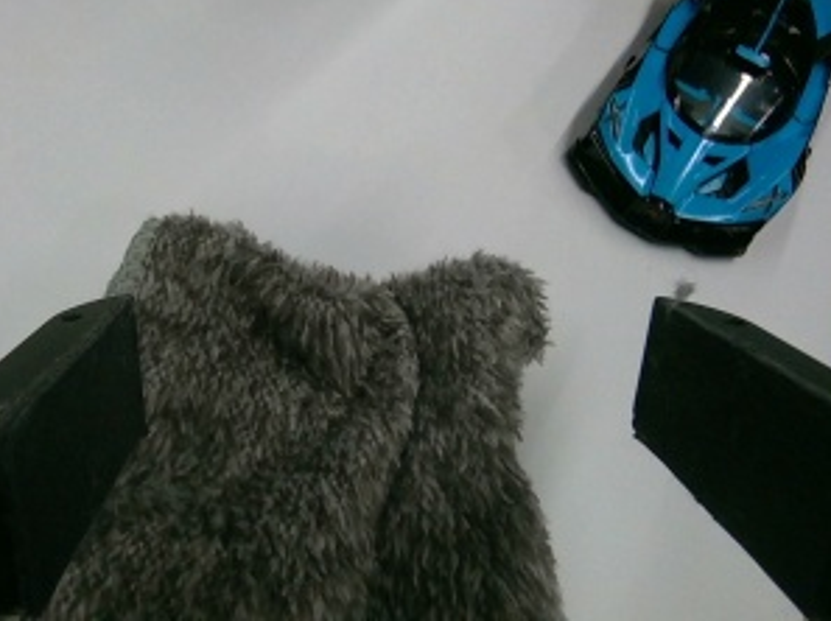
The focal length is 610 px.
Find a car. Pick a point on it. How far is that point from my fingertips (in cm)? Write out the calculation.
Where the fingertips would meet: pixel (387, 325), depth ~ 11.4 cm
Car: pixel (686, 155), depth ~ 19.9 cm
Forward = object depth - fingertip depth = 19.9 - 11.4 = 8.5 cm
Right of the fingertips ~ 10.6 cm
Down from the fingertips ~ -5.1 cm
Total distance = sqrt(forward**2 + right**2 + down**2) = sqrt(8.5**2 + 10.6**2 + (-5.1)**2) = 14.5 cm
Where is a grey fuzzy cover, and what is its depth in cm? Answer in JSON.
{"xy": [320, 499], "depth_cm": 11.8}
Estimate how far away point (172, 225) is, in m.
0.151
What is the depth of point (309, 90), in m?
0.224
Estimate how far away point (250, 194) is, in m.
0.200
